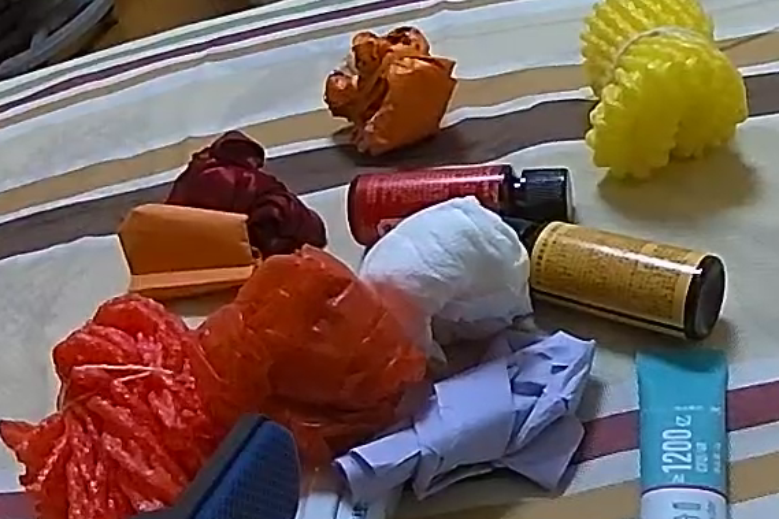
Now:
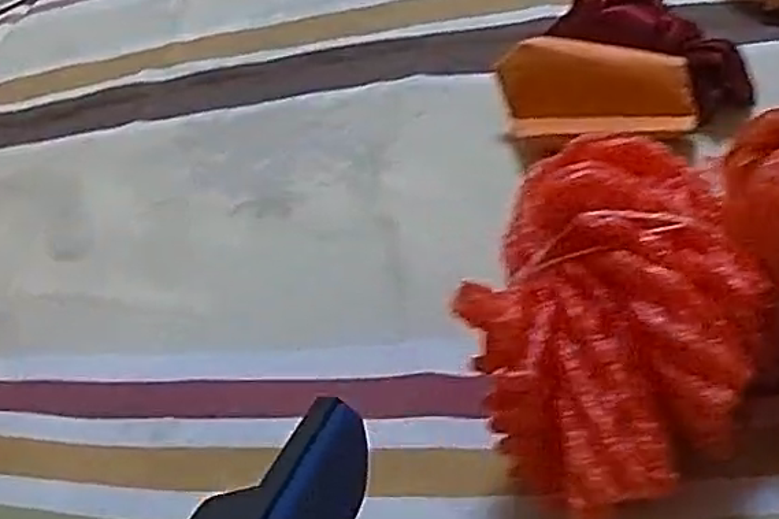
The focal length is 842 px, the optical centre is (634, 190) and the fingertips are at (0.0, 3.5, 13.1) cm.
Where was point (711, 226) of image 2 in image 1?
[168, 373]
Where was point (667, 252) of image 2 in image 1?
[131, 395]
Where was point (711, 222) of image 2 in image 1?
[170, 369]
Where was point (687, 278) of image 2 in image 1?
[137, 417]
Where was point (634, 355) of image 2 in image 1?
[106, 476]
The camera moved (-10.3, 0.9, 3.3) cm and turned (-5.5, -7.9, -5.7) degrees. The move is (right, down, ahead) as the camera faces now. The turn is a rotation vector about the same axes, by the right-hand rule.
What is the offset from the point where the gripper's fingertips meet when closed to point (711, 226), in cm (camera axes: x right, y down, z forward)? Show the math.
Same point in image 1: (168, 373)
Lens distortion: too large to triangulate
Depth ≈ 15.5 cm
Right of the camera = (x - centre x) · depth / focal length = (711 - 634) · 15.5 / 842 = 1.4 cm
Down from the camera = (y - centre y) · depth / focal length = (226 - 190) · 15.5 / 842 = 0.7 cm
Offset = (right, down, depth) - fingertips = (1.4, 0.7, 15.5) - (0.0, 3.5, 13.1) = (1.4, -2.8, 2.4) cm
Between the fingers? no
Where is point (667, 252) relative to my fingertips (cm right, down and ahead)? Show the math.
Same point in image 1: (131, 395)
Lens distortion: too large to triangulate
Depth ≈ 15.0 cm
Right of the camera = (x - centre x) · depth / focal length = (667 - 634) · 15.0 / 842 = 0.6 cm
Down from the camera = (y - centre y) · depth / focal length = (252 - 190) · 15.0 / 842 = 1.1 cm
Offset = (right, down, depth) - fingertips = (0.6, 1.1, 15.0) - (0.0, 3.5, 13.1) = (0.6, -2.4, 1.9) cm
Between the fingers? no
